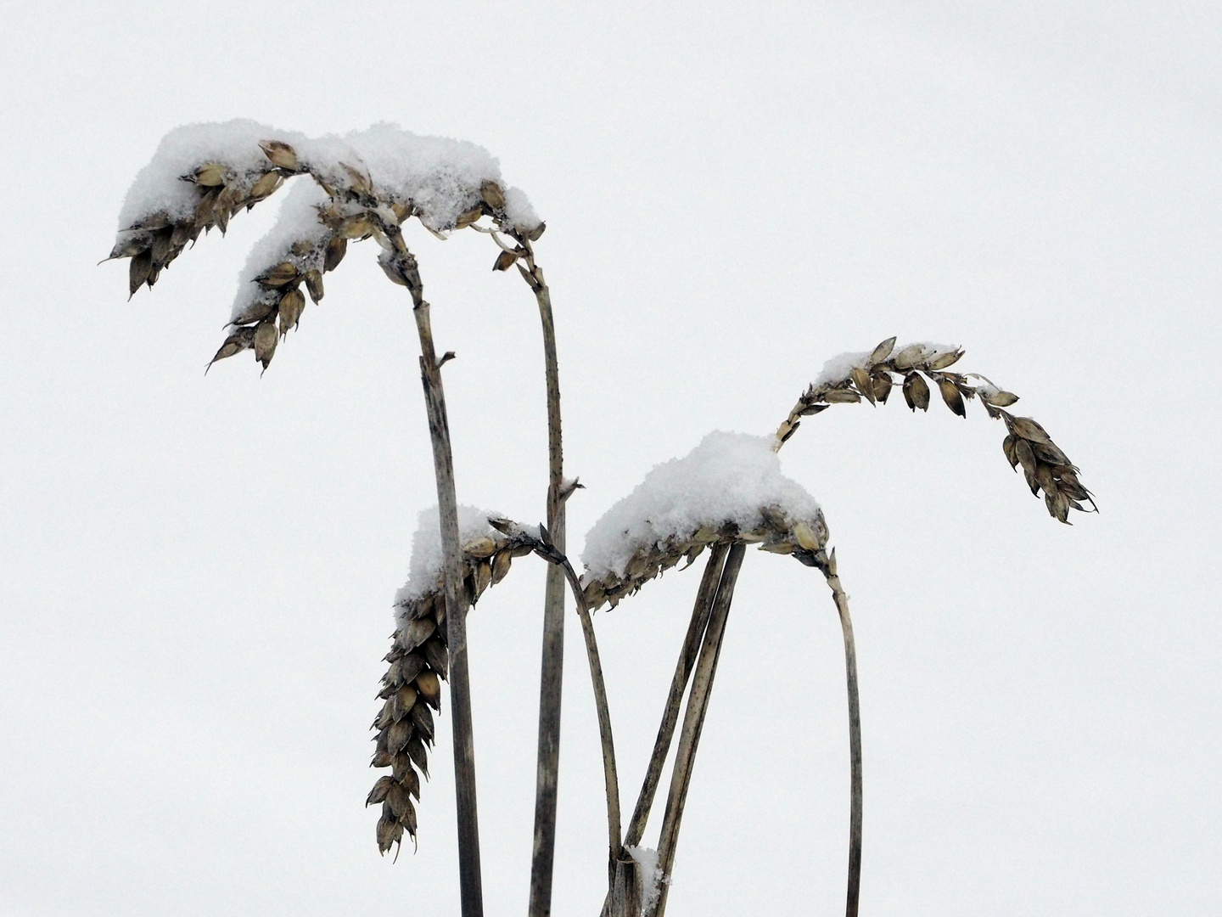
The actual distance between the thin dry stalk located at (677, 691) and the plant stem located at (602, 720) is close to 2.7 centimeters.
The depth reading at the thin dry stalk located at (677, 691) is 50.4 centimeters.
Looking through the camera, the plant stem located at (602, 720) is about 48.6 centimeters away.
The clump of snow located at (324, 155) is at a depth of 44.9 centimeters.
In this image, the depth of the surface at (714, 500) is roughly 49.0 centimeters.
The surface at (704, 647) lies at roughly 50.6 centimeters from the camera.
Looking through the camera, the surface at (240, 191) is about 44.3 centimeters away.
